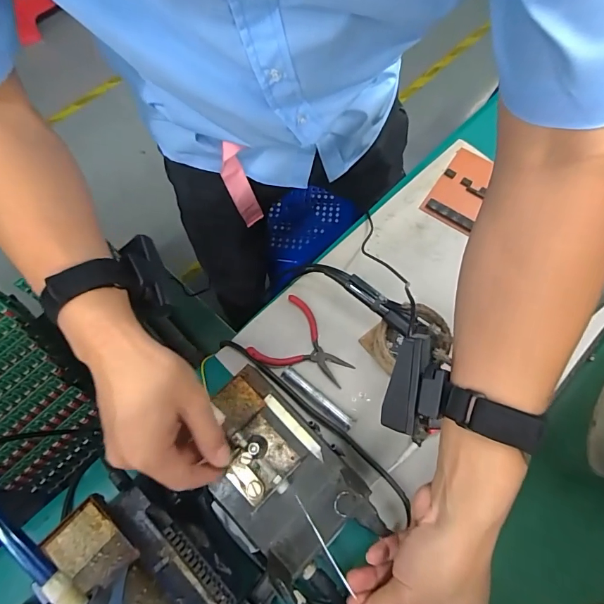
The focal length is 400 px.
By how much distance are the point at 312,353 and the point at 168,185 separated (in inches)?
48.42

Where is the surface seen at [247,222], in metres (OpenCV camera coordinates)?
(-0.085, -0.125, 0.621)

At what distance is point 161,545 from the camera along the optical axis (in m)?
0.354

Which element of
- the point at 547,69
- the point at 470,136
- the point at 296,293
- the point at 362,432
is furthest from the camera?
the point at 470,136

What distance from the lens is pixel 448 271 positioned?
1.744 feet

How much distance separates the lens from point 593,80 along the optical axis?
0.203 m

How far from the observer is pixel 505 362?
25.3 centimetres

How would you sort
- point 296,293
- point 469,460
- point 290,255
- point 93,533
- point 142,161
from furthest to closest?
point 142,161, point 290,255, point 296,293, point 93,533, point 469,460

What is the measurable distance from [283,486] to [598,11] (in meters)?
0.391

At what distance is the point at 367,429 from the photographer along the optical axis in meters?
0.467

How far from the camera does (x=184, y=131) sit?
47.0 centimetres

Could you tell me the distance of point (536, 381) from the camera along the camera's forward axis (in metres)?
0.246

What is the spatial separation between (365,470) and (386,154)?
46.5 cm

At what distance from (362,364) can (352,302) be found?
0.083 metres

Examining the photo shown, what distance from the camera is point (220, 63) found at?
1.049 feet

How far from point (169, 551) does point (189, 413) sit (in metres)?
0.152

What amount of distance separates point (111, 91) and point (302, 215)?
3.239 ft

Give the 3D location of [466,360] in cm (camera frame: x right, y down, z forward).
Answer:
(11.3, 4.0, 27.4)

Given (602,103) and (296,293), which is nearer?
(602,103)

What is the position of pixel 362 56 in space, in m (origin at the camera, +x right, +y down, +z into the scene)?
(0.055, -0.224, 0.363)

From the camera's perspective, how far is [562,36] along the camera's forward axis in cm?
19.5

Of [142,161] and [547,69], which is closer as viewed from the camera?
[547,69]

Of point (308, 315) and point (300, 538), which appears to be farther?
point (308, 315)
